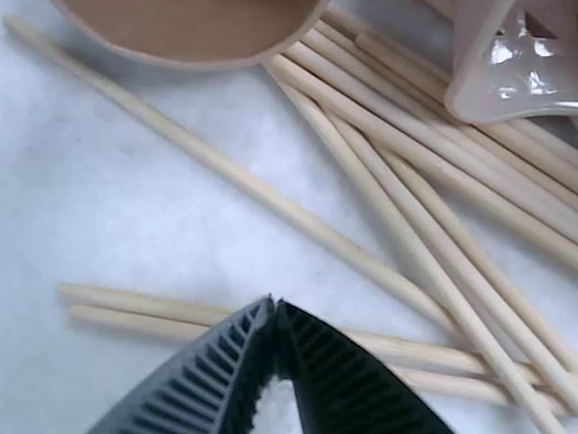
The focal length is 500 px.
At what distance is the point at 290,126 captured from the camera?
16.0cm

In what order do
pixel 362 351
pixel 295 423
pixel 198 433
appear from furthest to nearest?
pixel 295 423 → pixel 362 351 → pixel 198 433

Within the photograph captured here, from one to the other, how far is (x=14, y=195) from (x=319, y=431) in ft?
0.416

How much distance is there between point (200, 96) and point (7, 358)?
0.099 meters

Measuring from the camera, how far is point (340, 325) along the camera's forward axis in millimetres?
144

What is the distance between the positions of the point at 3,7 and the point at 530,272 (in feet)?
0.656

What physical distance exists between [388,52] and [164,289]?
0.335 ft

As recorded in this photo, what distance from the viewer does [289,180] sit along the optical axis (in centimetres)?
15.6

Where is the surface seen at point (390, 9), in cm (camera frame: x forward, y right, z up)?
(16.7, 3.4, 7.0)

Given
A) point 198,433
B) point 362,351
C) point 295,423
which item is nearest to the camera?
point 198,433

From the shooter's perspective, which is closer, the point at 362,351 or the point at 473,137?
the point at 362,351

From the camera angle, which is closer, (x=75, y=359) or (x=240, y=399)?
(x=240, y=399)

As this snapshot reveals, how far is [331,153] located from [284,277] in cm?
4.2

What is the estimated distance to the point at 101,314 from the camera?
147 millimetres

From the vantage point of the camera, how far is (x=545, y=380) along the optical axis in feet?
0.435

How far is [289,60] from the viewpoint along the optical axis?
0.162m

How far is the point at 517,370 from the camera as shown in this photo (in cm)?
13.3

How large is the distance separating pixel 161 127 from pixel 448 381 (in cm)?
11.5

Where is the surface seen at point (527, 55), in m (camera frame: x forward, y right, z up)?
(0.154, 0.075, 0.050)

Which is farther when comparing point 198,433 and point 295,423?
point 295,423

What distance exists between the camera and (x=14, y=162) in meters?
0.164

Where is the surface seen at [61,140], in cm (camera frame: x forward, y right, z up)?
(16.4, -7.4, 2.5)

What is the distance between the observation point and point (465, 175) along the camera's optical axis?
0.481 feet
